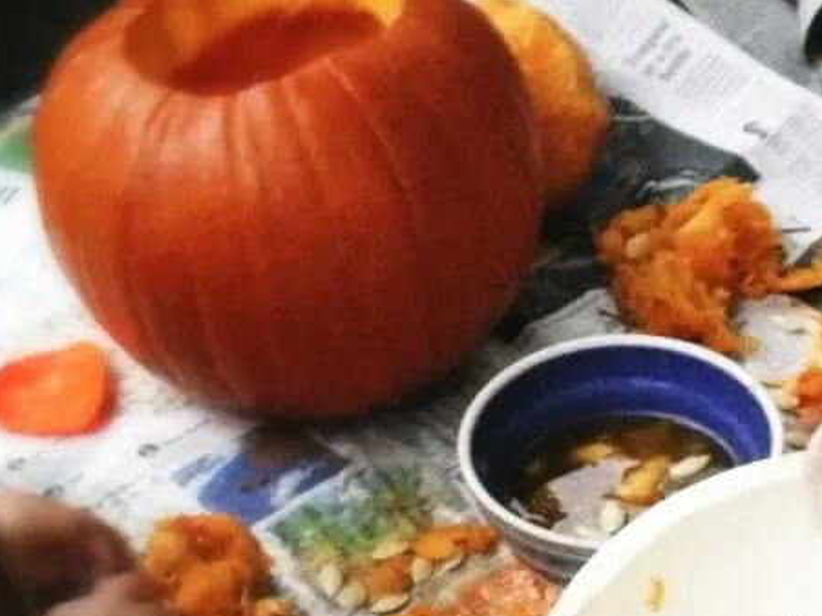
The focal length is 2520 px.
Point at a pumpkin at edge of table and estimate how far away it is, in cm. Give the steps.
Location: (291, 178)
Edge pixels: (33, 148), (539, 205)
Apparent size = sqrt((539 - 33)^2 + (205 - 148)^2) = 509 px
True size ≈ 22.0 cm
Distance = focal length * true size / apparent size = 2520 * 22.0 / 509 = 108.9 cm
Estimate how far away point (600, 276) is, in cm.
115.0
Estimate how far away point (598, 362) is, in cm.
105.1
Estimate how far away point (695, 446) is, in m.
1.04
